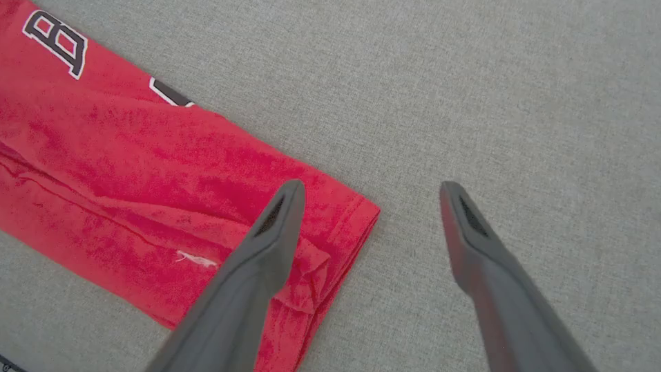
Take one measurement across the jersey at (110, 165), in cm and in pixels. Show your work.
Real size ≈ 12.4 cm
Edges: (55, 261), (156, 88)
Size in the image = √((156 − 55)² + (261 − 88)²) = 200 px
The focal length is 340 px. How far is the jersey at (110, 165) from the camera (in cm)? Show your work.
Distance = focal length × real size / size in the image = 340 × 12.4 / 200 = 21.1 cm
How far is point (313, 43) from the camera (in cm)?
25.5
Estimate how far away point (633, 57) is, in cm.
27.1
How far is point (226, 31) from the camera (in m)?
0.256
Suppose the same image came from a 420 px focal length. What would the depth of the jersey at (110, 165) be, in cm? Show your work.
Distance = focal length × real size / size in the image = 420 × 12.4 / 200 = 26.0 cm
